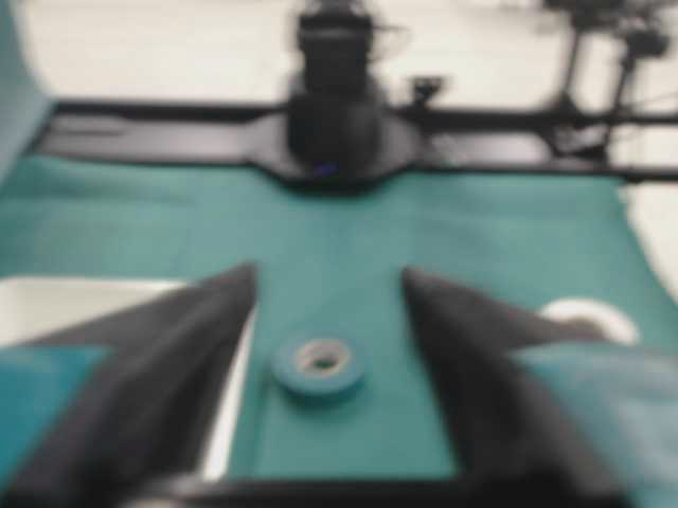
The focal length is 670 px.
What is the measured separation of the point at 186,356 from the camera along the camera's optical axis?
0.141 meters

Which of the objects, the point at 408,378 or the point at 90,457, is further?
the point at 408,378

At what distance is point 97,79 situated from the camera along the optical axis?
8.703ft

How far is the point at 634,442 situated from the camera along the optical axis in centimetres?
8.9

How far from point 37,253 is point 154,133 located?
0.293 m

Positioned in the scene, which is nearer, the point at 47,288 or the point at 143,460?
the point at 143,460

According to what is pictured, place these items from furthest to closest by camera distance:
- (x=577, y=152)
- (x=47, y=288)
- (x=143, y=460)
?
(x=577, y=152) → (x=47, y=288) → (x=143, y=460)

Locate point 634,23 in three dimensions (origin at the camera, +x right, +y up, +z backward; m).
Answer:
(0.368, 0.272, -0.809)

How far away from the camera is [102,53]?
2.911m

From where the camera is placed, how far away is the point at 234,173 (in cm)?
81.9

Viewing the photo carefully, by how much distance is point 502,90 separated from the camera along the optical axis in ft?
8.510

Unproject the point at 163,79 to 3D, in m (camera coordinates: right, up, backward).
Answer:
(-0.658, 0.671, -2.673)

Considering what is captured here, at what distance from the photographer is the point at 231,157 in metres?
0.839

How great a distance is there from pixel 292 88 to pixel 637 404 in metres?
0.727

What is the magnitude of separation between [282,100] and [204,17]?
9.228ft

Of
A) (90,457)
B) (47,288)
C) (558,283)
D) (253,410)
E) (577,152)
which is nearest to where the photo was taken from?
(90,457)

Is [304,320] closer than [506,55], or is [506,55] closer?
[304,320]

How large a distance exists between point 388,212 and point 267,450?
348 millimetres

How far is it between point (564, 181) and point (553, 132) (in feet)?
0.511

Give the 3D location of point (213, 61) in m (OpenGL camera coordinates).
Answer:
(-0.492, 0.793, -2.857)

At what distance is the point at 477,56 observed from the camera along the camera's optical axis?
2.913 metres

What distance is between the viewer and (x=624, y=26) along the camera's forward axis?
81.1 centimetres

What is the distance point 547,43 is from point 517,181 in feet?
8.352
